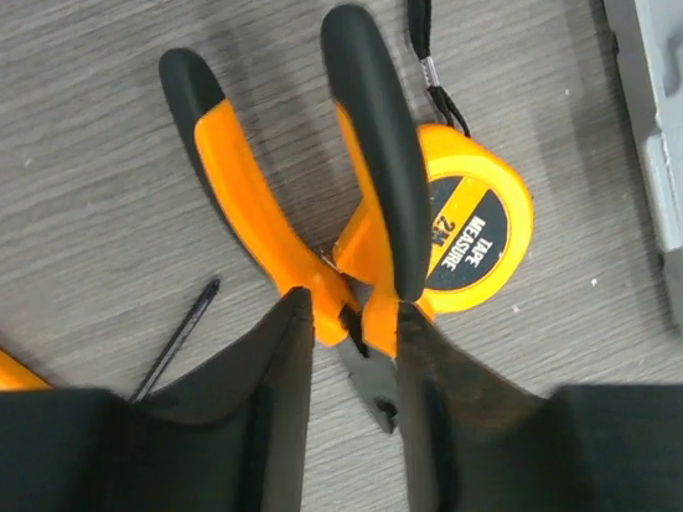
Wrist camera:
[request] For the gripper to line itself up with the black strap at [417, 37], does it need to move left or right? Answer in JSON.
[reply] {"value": "right"}
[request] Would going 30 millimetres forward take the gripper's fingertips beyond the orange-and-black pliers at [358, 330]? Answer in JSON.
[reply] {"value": true}
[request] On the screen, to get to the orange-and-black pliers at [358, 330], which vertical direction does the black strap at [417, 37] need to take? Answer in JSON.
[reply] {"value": "down"}
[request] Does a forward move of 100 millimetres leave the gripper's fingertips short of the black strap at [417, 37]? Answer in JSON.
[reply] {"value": false}
